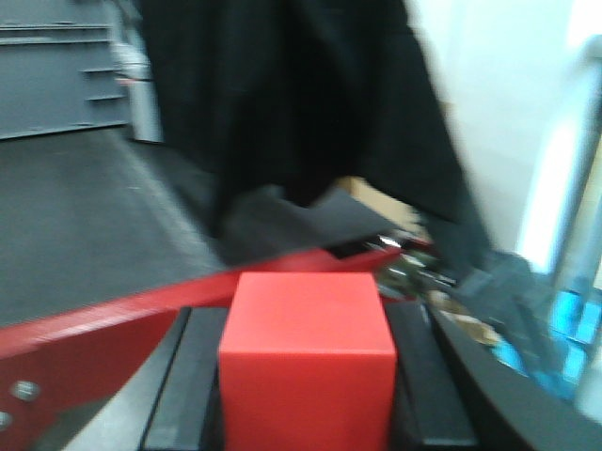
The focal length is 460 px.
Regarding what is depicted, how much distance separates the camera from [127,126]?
1.19m

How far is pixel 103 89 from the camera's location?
113.4 centimetres

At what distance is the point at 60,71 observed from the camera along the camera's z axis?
42.07 inches

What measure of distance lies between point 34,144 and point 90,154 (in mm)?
151

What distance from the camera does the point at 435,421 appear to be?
80 mm

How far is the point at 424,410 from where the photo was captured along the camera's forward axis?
0.275 feet

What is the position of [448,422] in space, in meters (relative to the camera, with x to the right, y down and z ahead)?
(0.024, 0.035, 0.077)

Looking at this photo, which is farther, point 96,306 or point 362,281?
point 96,306

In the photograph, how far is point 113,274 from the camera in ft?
1.92

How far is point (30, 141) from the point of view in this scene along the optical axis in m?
1.06

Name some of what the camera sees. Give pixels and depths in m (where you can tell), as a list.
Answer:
- table (113,316): 0.516 m
- black cloth (301,104)
- magnetic block (305,362): 0.082 m

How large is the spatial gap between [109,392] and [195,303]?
0.449ft

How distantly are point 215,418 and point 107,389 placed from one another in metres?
0.51

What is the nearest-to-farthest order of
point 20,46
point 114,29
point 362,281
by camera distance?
point 362,281 < point 20,46 < point 114,29

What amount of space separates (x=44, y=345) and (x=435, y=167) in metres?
0.49

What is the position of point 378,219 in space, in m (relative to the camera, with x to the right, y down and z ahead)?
(0.136, 0.017, 0.801)

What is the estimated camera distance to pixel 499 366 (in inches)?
3.28

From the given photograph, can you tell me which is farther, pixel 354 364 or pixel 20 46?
pixel 20 46
